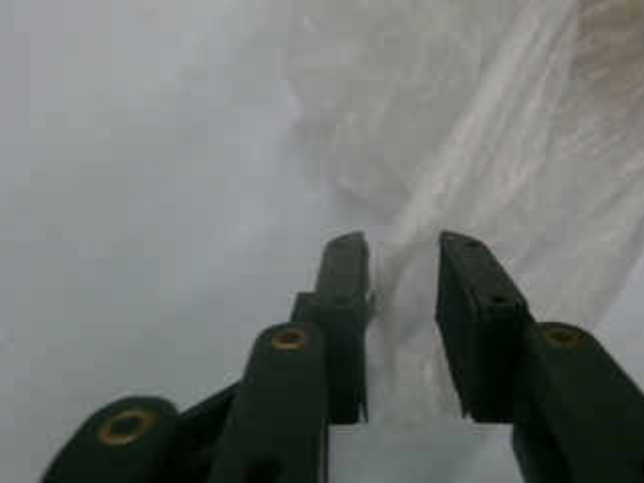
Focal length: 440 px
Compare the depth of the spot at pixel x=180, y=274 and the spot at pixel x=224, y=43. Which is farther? the spot at pixel x=224, y=43
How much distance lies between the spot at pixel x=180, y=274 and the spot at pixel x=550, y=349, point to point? 11.2 centimetres
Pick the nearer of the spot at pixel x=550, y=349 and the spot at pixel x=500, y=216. the spot at pixel x=550, y=349
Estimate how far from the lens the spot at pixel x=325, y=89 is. 16.7 centimetres
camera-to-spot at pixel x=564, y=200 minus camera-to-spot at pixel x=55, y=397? 3.0 centimetres
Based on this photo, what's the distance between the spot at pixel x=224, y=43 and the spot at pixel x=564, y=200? 15.2 centimetres
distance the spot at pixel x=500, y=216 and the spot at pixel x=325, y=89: 8.1 centimetres
